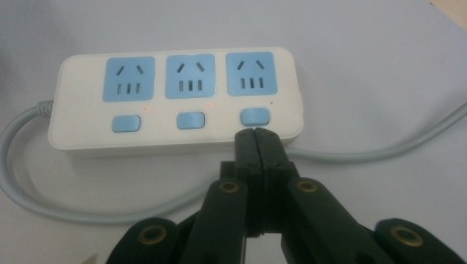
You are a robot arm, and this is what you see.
As for the table at (357, 44) and the white power strip at (176, 103), the farther away is the table.
